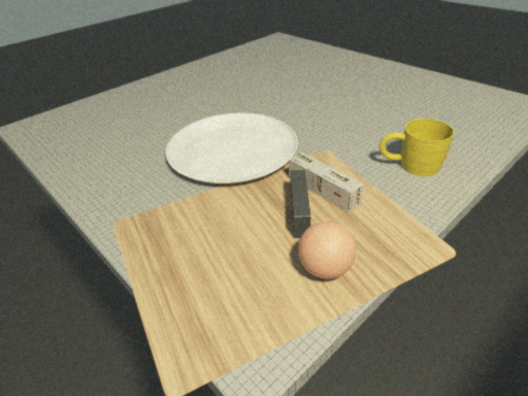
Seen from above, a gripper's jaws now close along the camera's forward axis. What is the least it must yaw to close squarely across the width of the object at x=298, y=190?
90 degrees
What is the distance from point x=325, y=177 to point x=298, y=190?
50 millimeters
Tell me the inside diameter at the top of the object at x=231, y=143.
227 millimeters
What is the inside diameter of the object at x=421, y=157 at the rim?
68 millimeters
